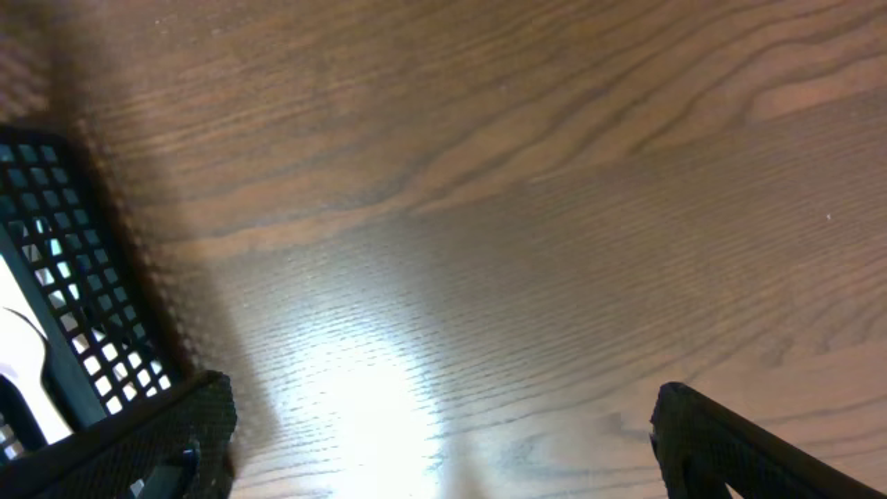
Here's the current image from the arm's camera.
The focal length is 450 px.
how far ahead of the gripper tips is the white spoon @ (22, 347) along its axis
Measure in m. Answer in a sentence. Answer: The white spoon @ (22, 347) lies ahead of the gripper tips, along the gripper axis, by 0.158 m.
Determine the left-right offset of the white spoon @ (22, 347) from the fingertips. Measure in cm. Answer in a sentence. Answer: Lining my fingers up with the white spoon @ (22, 347) takes a sideways move of 26.6 cm left.
